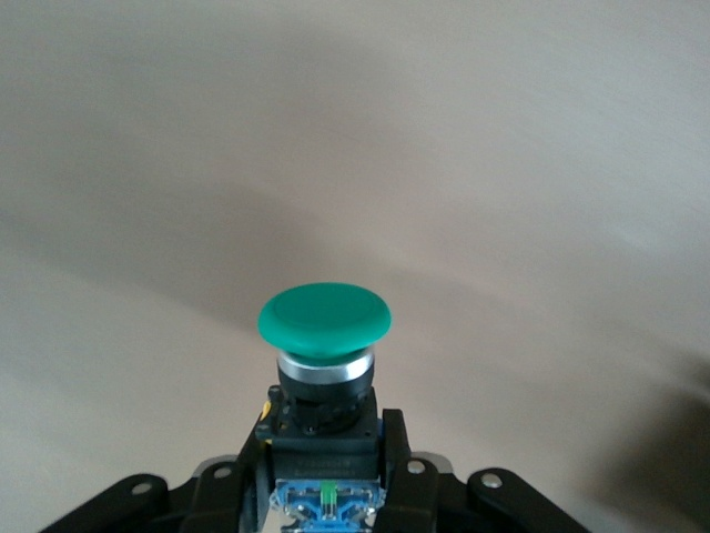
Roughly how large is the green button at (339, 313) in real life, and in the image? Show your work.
Actual span ≈ 3.9 cm
Edge pixels: (268, 341), (379, 298)
Span in pixels = √((379 - 268)² + (341 - 298)²) = 119 px
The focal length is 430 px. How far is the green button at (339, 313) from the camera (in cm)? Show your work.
Distance from the camera = focal length × actual span / span in pixels = 430 × 3.9 / 119 = 14.1 cm
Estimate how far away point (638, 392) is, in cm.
23.3
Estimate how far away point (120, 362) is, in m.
0.259
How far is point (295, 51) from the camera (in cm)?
18.0
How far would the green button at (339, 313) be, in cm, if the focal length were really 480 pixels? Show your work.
Distance from the camera = focal length × actual span / span in pixels = 480 × 3.9 / 119 = 15.7 cm
